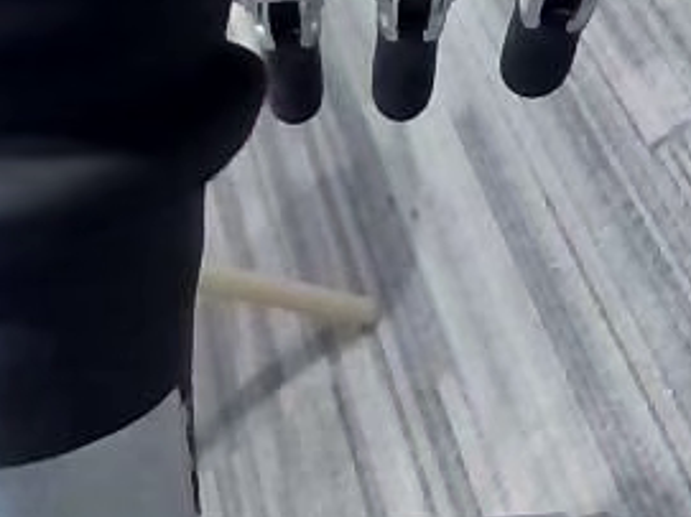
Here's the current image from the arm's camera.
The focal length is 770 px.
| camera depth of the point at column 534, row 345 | 52.3 cm |
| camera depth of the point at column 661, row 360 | 46.0 cm |
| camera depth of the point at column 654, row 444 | 45.3 cm |
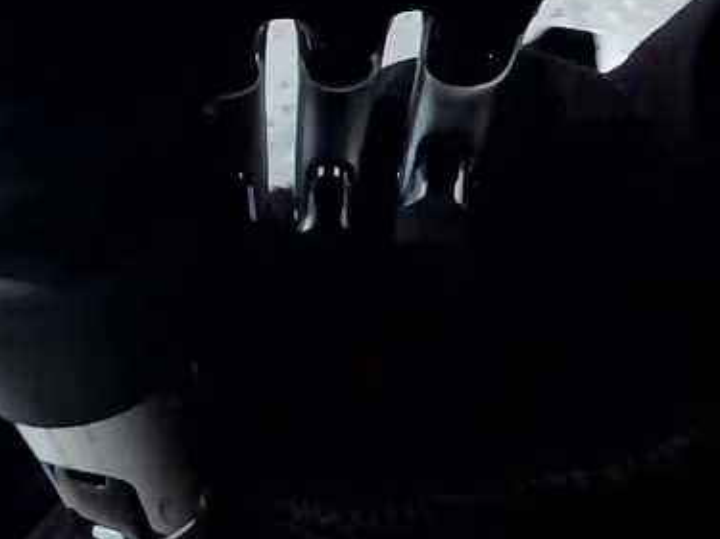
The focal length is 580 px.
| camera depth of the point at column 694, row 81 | 14.3 cm |
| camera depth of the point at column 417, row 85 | 10.5 cm |
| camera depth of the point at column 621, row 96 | 14.5 cm |
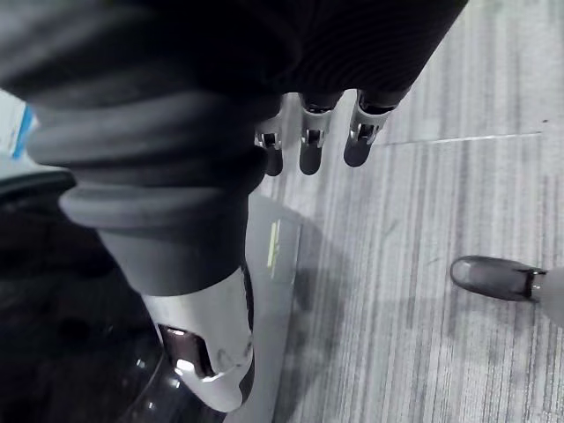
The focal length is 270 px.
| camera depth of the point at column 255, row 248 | 51.2 cm |
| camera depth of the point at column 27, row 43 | 3.4 cm |
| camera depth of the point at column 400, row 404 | 51.7 cm |
